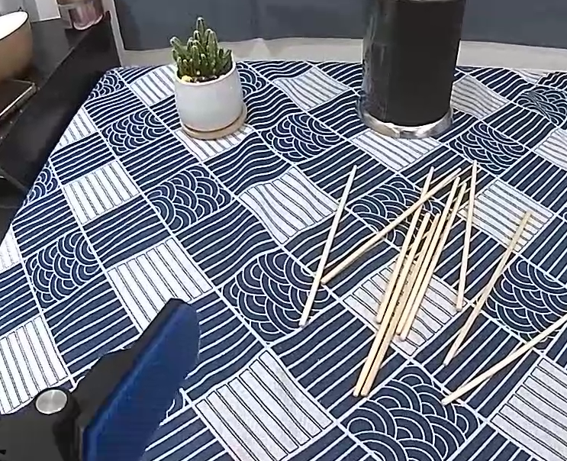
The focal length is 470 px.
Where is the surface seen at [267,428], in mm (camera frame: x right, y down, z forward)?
(-16, 136, 306)

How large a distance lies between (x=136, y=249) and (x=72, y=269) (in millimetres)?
68

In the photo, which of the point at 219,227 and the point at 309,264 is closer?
the point at 309,264

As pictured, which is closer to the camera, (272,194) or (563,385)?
(563,385)

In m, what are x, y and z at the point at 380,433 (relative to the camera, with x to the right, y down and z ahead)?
(0.059, 0.140, 0.296)

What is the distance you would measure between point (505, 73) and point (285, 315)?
1.562ft

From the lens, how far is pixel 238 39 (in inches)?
26.70

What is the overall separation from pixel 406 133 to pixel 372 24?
5.02 inches

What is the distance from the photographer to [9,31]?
49.8 centimetres

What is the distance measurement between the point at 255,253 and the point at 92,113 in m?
0.340

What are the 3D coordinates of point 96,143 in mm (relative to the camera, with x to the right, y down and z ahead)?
(-232, -97, 537)

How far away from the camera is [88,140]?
543 millimetres

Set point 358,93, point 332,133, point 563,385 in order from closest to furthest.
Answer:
point 563,385 → point 332,133 → point 358,93

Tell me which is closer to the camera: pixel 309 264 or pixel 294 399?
pixel 294 399

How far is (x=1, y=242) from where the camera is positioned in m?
0.454

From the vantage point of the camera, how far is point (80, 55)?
599 mm

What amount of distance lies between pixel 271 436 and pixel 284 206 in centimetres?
21.9

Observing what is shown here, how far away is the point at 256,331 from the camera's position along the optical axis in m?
0.354

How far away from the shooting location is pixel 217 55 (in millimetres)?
483

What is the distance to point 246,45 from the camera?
0.685m

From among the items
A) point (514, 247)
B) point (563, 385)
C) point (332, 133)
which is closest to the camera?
point (563, 385)

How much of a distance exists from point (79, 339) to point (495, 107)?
52.8 centimetres

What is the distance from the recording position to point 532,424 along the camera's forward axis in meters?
0.280
